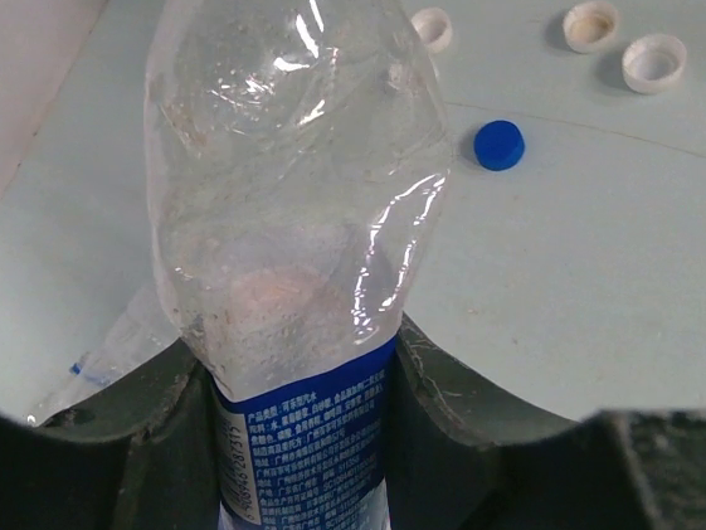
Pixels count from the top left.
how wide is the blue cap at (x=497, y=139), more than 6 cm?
No
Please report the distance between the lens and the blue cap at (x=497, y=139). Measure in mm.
337
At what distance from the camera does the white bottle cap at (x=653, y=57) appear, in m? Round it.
0.31
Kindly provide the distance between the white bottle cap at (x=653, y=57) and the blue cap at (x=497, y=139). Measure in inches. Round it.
4
